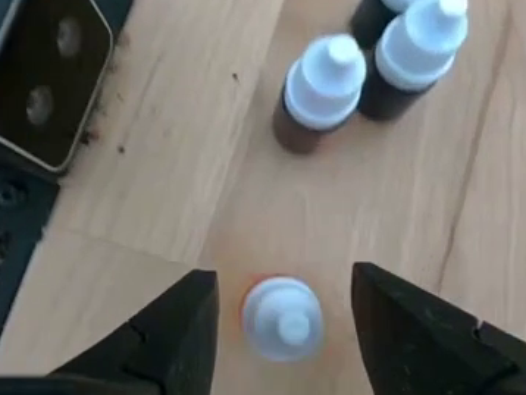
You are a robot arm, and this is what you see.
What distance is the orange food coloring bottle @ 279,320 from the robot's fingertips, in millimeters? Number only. 11
